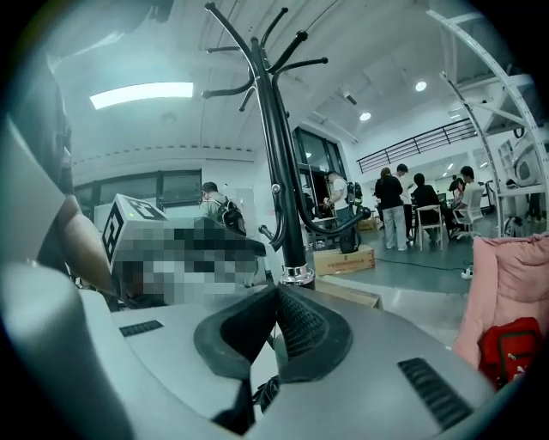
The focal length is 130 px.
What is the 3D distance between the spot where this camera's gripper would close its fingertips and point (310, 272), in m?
0.093

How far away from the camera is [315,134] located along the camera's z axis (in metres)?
4.605

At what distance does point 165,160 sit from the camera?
194.9 cm

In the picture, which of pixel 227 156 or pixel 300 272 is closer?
pixel 300 272

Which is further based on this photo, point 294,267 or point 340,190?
point 340,190

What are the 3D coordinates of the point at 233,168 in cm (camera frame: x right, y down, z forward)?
(-96.7, -116.0, 270.2)

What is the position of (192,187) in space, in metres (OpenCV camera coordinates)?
(-1.866, -0.713, 2.530)

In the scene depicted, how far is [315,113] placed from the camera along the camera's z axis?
3.760 meters

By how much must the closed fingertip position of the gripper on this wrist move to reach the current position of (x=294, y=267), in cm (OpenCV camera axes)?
(3.2, 1.4, 6.8)

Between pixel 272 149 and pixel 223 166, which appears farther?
pixel 223 166

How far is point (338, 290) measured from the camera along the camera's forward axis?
53.86 inches

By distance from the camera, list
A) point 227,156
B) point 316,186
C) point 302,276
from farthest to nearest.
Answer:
point 316,186 > point 227,156 > point 302,276

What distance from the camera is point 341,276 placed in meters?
1.529

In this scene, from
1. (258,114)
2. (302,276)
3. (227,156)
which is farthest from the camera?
(227,156)

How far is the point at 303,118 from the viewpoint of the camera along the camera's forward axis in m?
1.700

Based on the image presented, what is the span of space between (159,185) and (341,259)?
3.636 metres

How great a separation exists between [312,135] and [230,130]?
389.0 cm

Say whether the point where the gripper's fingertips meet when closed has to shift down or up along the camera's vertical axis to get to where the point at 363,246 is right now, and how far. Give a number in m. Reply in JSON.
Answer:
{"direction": "down", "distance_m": 0.335}

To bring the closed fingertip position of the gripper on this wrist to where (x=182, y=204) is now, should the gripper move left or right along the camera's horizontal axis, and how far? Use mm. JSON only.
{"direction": "left", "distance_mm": 2020}

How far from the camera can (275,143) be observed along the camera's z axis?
17.7cm

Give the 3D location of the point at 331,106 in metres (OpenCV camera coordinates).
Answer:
(1.924, -4.026, 3.517)

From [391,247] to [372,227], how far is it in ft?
9.751

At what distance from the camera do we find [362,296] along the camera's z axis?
43.84 inches

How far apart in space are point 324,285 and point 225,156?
3.013 m

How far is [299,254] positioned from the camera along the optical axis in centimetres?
17.6

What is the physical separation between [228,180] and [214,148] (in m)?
0.771

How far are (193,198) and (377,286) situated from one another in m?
3.447
